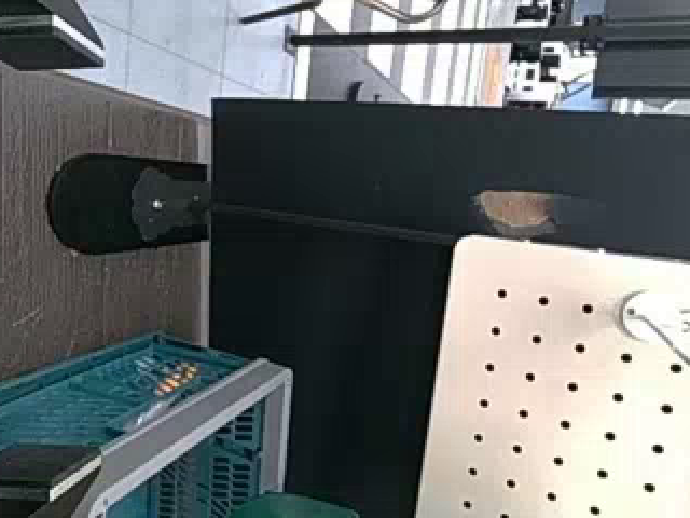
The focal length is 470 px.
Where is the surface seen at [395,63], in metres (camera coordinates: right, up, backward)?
(0.322, 1.245, -2.963)

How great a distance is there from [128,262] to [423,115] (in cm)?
29.1

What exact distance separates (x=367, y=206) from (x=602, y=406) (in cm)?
27.0

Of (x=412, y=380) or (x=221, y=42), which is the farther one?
(x=221, y=42)

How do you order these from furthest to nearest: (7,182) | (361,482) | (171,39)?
(171,39) → (361,482) → (7,182)

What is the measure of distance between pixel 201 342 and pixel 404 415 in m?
0.23

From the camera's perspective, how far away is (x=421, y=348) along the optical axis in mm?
453

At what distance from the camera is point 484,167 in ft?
1.33

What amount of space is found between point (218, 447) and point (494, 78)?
13.073 ft

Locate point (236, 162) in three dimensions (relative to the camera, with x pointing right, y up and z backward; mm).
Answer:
(-109, 96, -465)

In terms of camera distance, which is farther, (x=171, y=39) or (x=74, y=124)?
(x=171, y=39)

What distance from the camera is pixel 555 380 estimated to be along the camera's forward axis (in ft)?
1.35

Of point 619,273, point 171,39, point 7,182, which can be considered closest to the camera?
point 7,182

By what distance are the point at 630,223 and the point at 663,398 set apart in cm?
14.7

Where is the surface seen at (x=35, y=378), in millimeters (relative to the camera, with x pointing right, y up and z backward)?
(-216, -84, -320)

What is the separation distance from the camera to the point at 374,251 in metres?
0.45

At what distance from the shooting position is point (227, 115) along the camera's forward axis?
0.46 metres

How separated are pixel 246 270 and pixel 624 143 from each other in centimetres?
36.3

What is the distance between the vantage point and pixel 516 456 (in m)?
0.43

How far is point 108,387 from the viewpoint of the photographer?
0.35 meters

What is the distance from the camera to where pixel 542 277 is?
15.71 inches

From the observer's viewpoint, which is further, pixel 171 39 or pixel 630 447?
pixel 171 39

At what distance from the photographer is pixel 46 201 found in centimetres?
32.7
